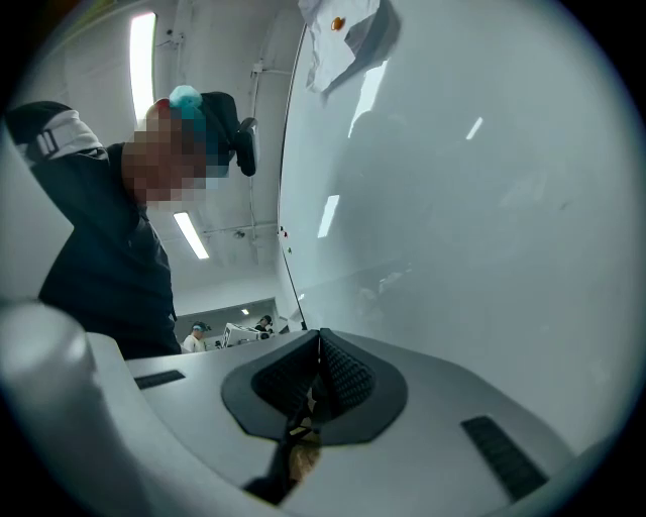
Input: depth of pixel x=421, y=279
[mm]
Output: 154 mm
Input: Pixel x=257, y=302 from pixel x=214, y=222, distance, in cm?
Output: 240.3 cm
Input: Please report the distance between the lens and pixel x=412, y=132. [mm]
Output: 129 mm
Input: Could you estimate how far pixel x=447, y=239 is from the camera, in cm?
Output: 12.7 cm
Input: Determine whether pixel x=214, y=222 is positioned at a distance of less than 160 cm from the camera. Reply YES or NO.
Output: NO
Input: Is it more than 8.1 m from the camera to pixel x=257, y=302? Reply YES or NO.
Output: NO
